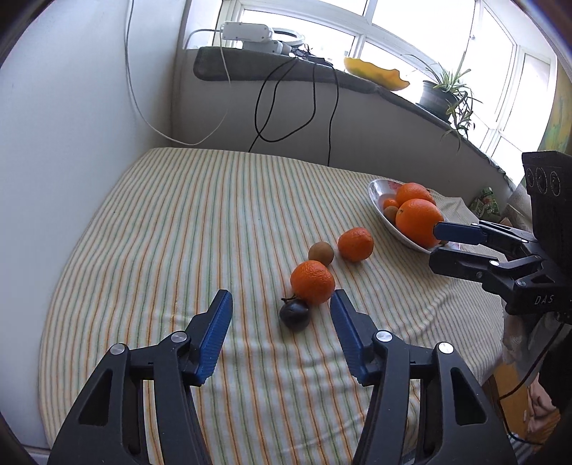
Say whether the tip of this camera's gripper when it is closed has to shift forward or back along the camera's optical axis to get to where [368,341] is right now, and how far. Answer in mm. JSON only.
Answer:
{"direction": "back", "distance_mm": 59}

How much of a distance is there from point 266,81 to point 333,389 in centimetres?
51.4

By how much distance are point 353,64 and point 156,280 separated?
0.637m

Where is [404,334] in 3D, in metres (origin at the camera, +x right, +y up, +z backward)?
(0.116, -0.091, -0.169)

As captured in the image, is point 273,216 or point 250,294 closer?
point 250,294

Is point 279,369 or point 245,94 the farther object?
point 245,94

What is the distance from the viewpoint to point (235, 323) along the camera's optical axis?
154mm

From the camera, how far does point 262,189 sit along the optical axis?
290mm

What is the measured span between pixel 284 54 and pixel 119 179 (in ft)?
1.485

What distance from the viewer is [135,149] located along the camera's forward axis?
10.88 inches

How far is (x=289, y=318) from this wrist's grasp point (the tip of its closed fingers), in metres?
0.032

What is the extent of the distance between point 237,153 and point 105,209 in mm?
230

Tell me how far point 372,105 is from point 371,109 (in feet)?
0.037

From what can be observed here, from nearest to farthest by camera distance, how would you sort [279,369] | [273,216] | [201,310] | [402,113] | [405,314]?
[279,369] → [201,310] → [405,314] → [273,216] → [402,113]

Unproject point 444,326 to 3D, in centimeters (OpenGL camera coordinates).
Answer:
(18.3, -9.9, -18.1)

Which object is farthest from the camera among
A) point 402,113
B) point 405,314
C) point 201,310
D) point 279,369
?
point 402,113

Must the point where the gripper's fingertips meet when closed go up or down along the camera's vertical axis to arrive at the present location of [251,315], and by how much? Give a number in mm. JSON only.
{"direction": "down", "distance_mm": 26}

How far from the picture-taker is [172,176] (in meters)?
0.270

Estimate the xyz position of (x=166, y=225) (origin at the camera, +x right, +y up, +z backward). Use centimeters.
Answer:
(-12.1, 1.3, -20.8)

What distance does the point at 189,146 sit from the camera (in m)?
0.459

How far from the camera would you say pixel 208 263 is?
187 millimetres

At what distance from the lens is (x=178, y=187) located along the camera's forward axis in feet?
0.835

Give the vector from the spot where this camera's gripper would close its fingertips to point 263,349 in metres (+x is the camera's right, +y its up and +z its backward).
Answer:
(-0.012, -0.044, -0.011)

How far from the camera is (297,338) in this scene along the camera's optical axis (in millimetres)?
156

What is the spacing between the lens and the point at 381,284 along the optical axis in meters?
0.210

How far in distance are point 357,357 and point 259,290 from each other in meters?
0.120

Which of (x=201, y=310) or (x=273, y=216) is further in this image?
(x=273, y=216)
